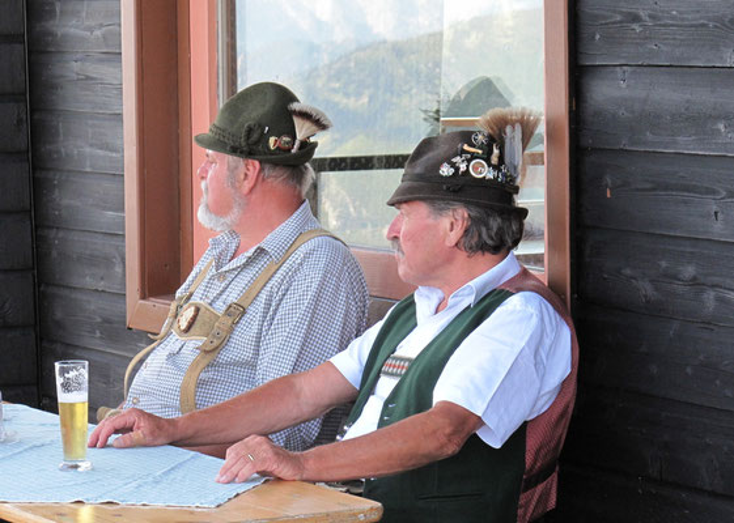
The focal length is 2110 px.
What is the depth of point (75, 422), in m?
3.752
